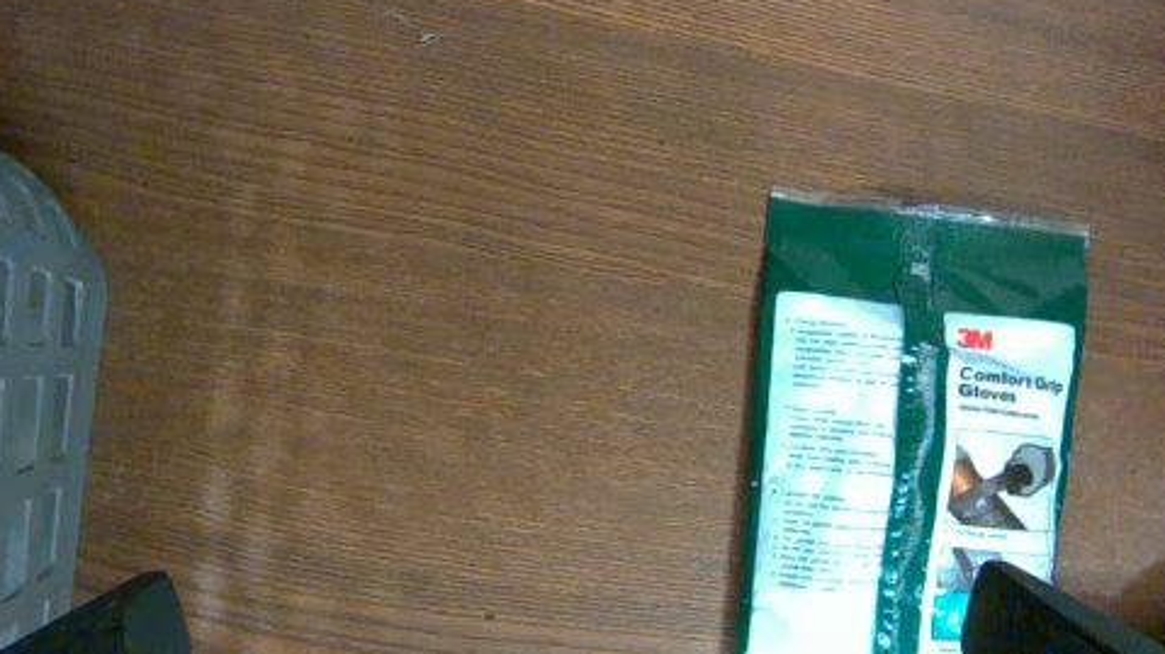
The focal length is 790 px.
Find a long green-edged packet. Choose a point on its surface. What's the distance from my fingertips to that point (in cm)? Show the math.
Where the fingertips would meet: pixel (573, 611), depth ≈ 9.5 cm
Long green-edged packet: pixel (923, 295), depth ≈ 32.6 cm
Ahead = object depth − fingertip depth = 32.6 − 9.5 = 23.1 cm
Right of the fingertips ≈ 14.2 cm
Down from the fingertips ≈ -4.9 cm
Straight-line distance = √(ahead² + right² + down²) = √(23.1² + 14.2² + (-4.9)²) = 27.6 cm
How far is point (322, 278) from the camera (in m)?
0.314
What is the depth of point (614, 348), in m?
0.325
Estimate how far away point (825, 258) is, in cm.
33.0
